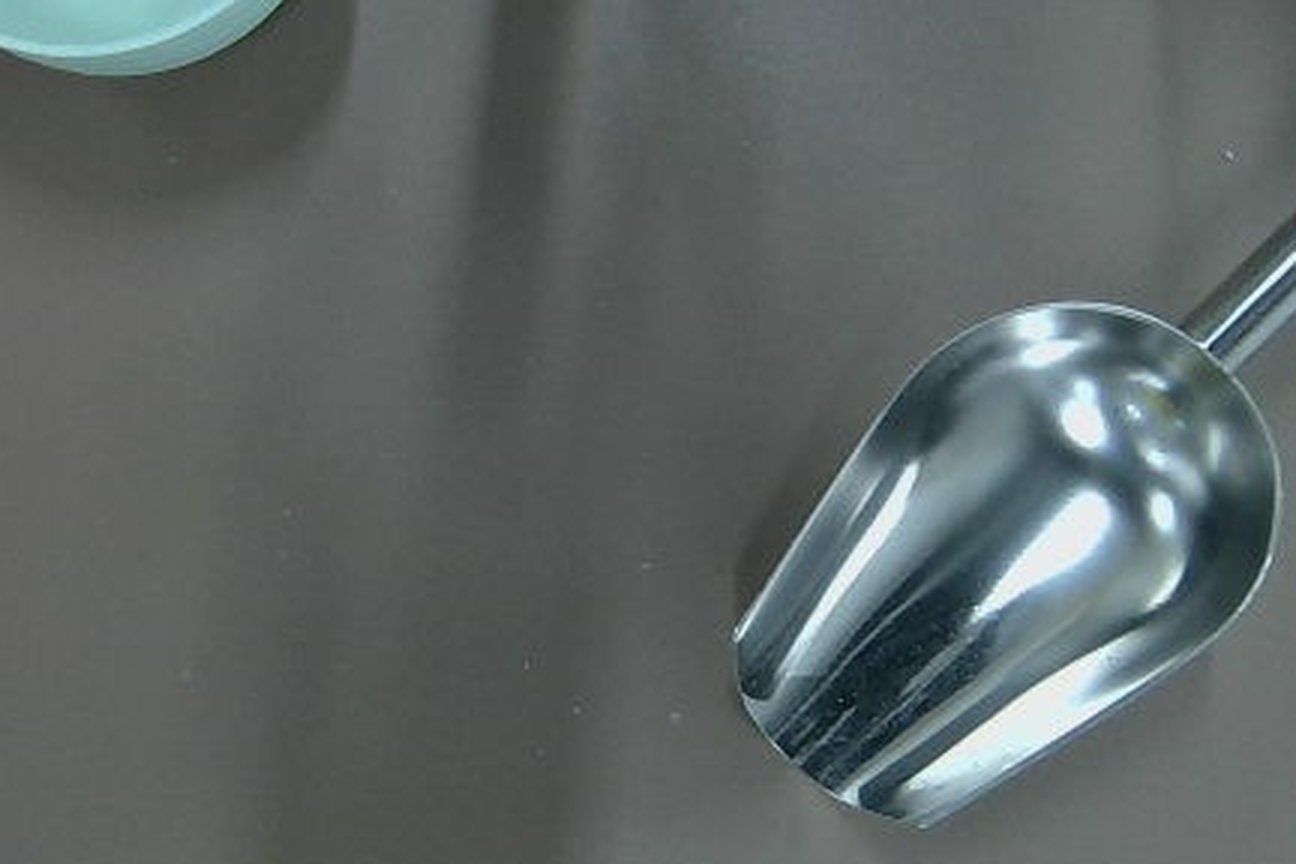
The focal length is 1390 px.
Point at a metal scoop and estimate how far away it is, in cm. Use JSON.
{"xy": [1045, 526], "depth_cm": 35.9}
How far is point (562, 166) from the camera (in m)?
0.414
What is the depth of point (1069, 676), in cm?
35.0
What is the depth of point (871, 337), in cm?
39.7
